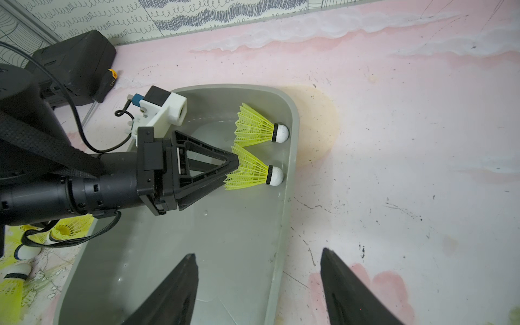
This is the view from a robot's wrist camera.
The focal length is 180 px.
With x set to the near-end shuttlecock at (253, 173)'s center column, would img[:, x:] contain the neon-yellow shuttlecock at (71, 228)'s center? Answer in JSON.
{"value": "no"}
If the neon-yellow shuttlecock at (71, 228) is dragged toward the near-end shuttlecock at (253, 173), which side of the neon-yellow shuttlecock at (71, 228) trails, left or right? Answer in JSON.
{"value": "left"}
